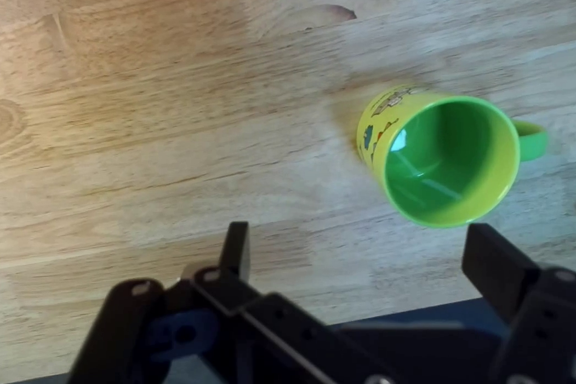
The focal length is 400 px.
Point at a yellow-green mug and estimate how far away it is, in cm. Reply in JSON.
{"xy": [443, 147], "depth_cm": 33.1}
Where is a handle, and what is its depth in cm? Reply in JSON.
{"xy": [534, 138], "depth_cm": 26.1}
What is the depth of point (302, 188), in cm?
35.4
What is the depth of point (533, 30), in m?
0.31
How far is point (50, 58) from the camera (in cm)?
31.6
